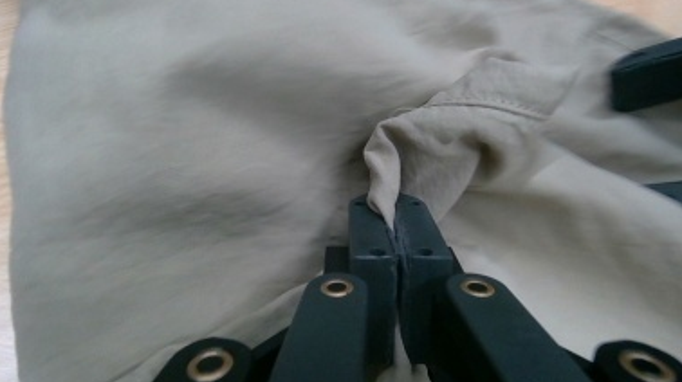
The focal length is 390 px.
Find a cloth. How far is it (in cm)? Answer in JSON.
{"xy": [202, 100], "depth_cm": 11.5}
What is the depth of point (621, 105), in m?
0.161
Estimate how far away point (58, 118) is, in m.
0.107
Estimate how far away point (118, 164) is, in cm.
9.8
